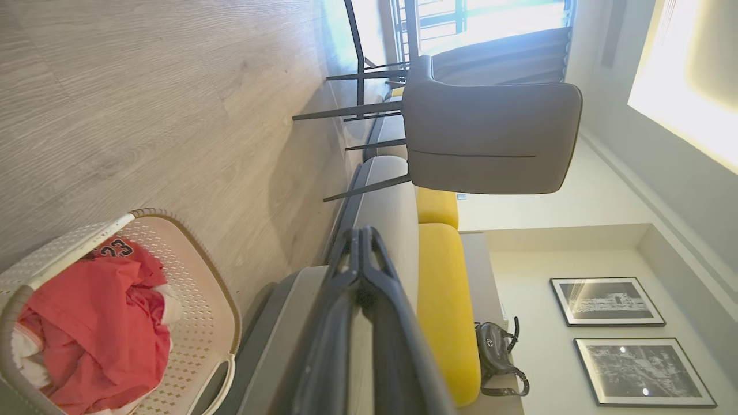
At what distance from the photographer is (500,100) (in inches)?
34.15

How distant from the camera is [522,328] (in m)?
2.081

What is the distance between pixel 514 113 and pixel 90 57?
0.993 meters

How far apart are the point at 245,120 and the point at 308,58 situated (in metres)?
0.592

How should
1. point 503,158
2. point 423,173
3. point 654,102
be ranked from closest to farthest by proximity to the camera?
1. point 503,158
2. point 423,173
3. point 654,102

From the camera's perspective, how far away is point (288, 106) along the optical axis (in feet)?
3.345

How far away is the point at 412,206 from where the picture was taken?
1676 mm

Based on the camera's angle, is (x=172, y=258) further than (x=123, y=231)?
Yes

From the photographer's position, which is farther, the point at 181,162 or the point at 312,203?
the point at 312,203

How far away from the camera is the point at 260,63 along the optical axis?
86.8 cm

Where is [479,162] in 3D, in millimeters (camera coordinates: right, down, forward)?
(395, -121, 980)

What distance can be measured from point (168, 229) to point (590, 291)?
2838 millimetres

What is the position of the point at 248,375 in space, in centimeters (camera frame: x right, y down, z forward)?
(-24.4, 36.9, 56.4)

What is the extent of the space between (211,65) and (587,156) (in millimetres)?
3765

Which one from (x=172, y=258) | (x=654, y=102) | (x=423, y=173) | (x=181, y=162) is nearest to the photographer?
(x=172, y=258)

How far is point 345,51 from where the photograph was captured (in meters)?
1.726

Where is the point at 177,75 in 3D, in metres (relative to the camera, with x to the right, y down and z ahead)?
(-0.395, -0.254, 0.575)

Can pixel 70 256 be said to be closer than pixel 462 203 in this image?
Yes

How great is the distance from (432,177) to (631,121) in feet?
9.484

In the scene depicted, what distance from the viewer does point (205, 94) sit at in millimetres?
646

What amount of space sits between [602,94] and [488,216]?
203.9 cm

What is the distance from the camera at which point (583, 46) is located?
3071 mm

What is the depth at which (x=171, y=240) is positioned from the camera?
1.349ft
